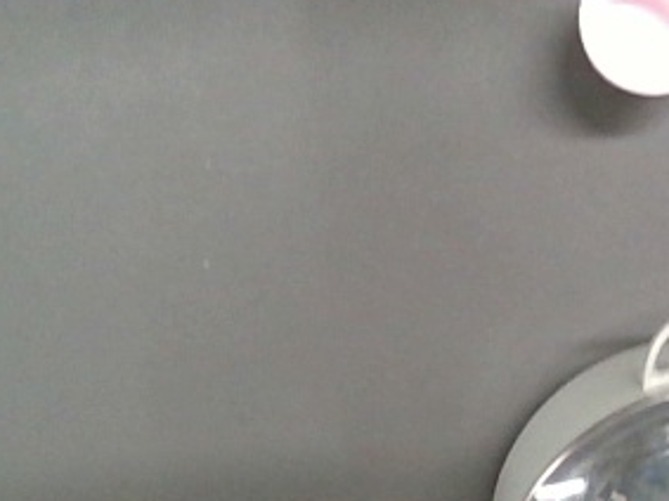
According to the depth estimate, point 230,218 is 23 inches from the camera.
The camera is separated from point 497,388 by 22 inches.
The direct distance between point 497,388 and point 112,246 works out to 10 inches.
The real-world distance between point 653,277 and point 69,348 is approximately 15 inches.
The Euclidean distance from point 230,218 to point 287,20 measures 5 inches.
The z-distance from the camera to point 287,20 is 23 inches.
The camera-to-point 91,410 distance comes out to 24 inches.
